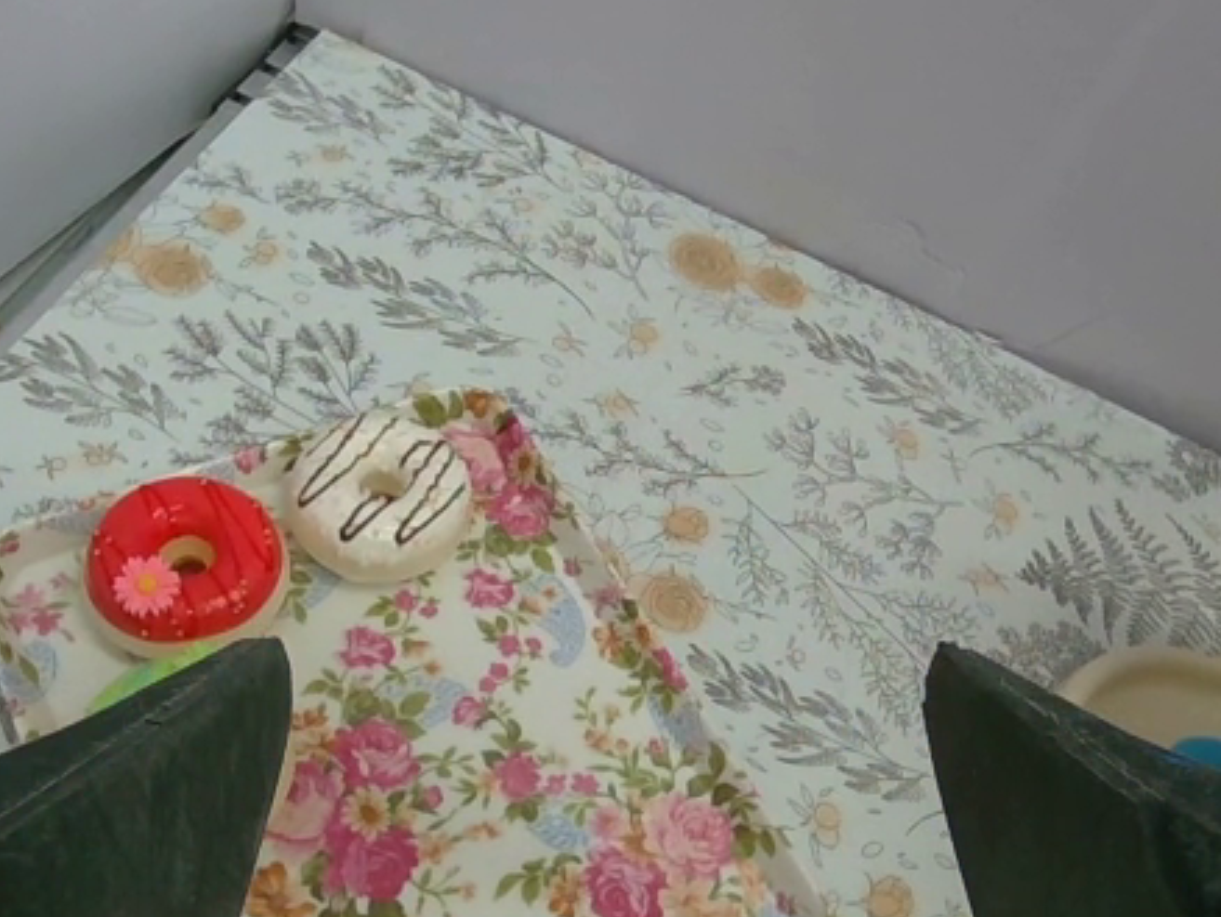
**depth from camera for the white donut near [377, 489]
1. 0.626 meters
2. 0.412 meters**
2

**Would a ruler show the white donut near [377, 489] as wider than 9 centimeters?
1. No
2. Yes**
1

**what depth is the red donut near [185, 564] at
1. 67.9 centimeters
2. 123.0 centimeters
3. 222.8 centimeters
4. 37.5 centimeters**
4

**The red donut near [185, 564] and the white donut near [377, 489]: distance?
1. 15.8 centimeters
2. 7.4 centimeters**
2

